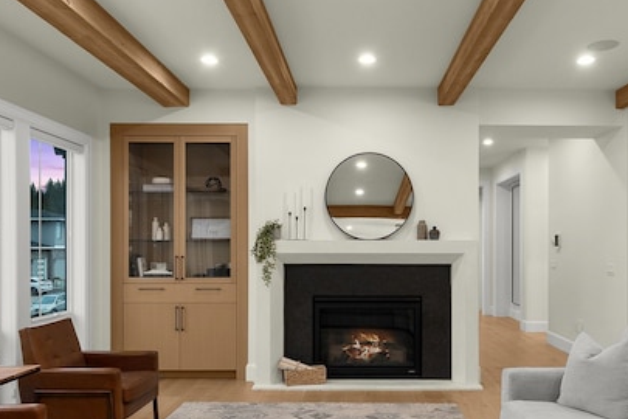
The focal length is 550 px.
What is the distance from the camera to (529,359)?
19.8 ft

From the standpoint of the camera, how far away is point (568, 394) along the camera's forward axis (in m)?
2.67

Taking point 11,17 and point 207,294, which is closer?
point 11,17

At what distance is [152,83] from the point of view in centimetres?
476

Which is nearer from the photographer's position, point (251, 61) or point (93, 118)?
point (251, 61)

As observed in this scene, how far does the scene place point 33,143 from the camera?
4814 mm

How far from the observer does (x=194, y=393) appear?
16.0 ft

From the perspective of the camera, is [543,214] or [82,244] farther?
[543,214]

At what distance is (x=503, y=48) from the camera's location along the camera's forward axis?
4.15m

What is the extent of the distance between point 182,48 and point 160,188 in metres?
1.66

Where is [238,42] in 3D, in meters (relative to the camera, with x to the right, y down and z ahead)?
(-0.55, -1.22, 4.26)

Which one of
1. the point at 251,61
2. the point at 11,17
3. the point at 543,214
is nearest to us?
the point at 11,17

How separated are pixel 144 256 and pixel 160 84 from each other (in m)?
1.73

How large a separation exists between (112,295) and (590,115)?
4945 millimetres

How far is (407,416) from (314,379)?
3.87 ft

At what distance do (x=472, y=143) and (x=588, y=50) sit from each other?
131cm

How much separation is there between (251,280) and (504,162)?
6173 mm

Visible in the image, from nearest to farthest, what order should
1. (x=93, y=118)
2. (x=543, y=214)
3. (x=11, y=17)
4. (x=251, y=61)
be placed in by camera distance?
(x=11, y=17), (x=251, y=61), (x=93, y=118), (x=543, y=214)

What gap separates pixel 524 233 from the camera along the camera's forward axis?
28.1ft

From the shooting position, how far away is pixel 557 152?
6941 mm

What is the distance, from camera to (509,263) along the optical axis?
974 cm

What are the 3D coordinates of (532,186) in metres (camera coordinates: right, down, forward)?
(3.45, -0.35, 8.43)

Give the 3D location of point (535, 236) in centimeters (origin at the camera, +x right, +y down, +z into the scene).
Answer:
(348, 43, 834)
